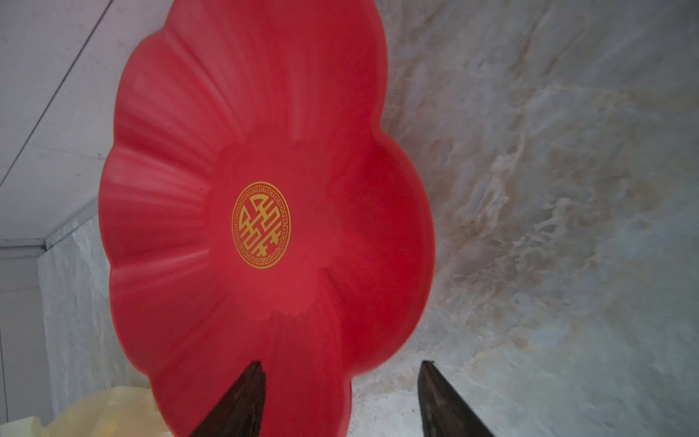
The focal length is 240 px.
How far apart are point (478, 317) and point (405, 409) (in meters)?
0.065

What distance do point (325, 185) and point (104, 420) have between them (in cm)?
31.4

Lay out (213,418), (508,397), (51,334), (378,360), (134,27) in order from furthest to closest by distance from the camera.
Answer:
(51,334) → (134,27) → (508,397) → (378,360) → (213,418)

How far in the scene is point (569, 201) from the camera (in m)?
0.103

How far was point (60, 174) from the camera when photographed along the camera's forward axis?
10.85 inches

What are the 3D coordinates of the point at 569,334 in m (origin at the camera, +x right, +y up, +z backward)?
(0.098, -0.041, -0.104)

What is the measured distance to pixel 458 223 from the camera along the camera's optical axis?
12.3 centimetres

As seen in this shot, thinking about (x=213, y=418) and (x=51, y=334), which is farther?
(x=51, y=334)

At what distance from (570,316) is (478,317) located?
3.4cm

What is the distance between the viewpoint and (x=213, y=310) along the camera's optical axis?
0.662ft

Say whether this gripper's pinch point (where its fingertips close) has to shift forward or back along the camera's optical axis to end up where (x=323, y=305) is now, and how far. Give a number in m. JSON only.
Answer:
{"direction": "forward", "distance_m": 0.057}

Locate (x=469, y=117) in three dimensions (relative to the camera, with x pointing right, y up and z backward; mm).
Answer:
(64, 52, -119)

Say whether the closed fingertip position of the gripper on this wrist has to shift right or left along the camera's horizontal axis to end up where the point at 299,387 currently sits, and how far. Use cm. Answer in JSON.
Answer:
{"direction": "left", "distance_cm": 2.4}

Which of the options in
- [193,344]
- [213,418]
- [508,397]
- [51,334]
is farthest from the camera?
[51,334]

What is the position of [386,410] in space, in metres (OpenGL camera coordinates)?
(0.028, -0.097, -0.143)

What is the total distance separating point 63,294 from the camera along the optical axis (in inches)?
16.15

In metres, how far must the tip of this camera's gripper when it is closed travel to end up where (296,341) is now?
0.073

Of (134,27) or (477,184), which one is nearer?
(477,184)

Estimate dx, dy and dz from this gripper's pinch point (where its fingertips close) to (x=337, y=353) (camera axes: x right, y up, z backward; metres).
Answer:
(-0.001, -0.009, -0.035)

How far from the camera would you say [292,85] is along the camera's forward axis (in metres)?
0.145

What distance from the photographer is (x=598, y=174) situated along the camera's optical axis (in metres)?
0.099

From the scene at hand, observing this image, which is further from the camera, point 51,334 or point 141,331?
point 51,334

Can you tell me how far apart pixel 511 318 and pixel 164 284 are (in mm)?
247

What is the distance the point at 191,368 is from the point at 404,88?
0.741ft

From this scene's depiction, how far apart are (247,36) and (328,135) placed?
0.073m

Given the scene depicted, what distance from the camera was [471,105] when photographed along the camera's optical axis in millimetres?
119

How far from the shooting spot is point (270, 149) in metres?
0.172
